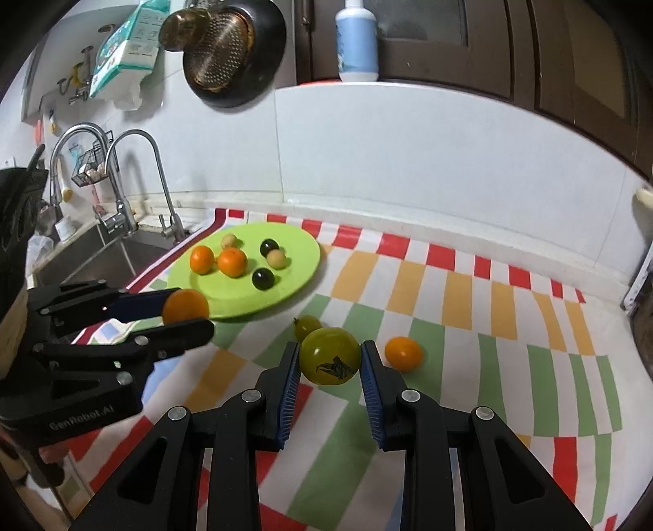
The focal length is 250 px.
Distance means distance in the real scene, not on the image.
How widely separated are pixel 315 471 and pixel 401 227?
0.33m

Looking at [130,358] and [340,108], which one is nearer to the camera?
[130,358]

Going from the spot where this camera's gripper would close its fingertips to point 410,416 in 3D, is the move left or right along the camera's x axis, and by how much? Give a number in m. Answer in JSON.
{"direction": "right", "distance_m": 0.025}

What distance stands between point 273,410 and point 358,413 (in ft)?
0.44

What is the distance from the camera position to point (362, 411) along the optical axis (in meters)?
0.18

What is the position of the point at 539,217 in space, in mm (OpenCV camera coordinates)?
(316, -96, 272)

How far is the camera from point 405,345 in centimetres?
20.6

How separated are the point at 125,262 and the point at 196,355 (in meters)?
0.38

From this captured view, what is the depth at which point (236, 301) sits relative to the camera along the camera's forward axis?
11.11 inches

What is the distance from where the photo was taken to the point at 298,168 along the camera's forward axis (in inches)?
15.10

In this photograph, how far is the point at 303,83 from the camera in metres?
0.34

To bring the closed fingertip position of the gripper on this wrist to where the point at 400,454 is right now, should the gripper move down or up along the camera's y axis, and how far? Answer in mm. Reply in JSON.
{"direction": "down", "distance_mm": 95}

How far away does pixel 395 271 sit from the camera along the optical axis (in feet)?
1.09

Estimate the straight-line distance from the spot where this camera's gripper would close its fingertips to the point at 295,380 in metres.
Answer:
0.03

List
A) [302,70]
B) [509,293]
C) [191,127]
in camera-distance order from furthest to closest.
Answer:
[191,127] → [302,70] → [509,293]

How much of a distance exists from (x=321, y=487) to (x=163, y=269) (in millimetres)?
388

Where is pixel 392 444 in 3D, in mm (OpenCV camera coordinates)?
(19, 50, 64)

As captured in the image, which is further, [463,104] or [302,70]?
[302,70]

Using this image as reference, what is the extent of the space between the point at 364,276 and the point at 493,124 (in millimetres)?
279

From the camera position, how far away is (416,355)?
20.1cm

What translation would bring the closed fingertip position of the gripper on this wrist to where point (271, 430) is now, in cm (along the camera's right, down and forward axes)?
(-1.9, 0.9, -6.4)

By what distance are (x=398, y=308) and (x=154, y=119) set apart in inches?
26.36

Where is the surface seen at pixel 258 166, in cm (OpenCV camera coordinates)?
(-12.9, -20.5, 40.6)

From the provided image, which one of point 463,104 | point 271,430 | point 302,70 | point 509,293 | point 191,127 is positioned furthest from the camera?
point 191,127

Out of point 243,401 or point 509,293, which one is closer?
point 243,401

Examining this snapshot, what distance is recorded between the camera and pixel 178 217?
440mm

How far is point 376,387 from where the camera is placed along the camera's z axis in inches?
3.30
